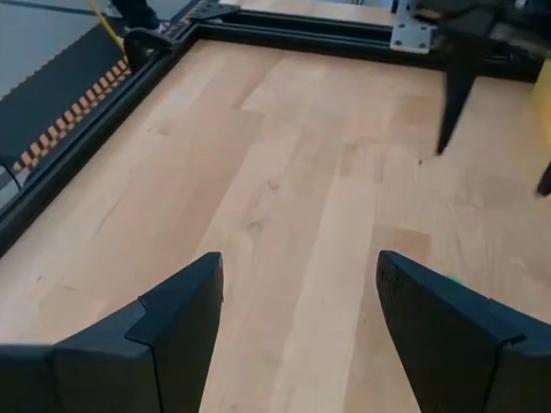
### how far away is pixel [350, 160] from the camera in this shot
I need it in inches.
I'd say 15.2 inches.

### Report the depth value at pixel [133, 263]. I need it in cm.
Approximately 30.5 centimetres.

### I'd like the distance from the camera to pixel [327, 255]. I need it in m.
0.311 metres from the camera.

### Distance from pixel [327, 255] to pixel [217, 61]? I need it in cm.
Around 33.9 centimetres, point to point.

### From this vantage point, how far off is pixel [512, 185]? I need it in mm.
360 millimetres or so.

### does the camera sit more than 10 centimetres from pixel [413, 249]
Yep

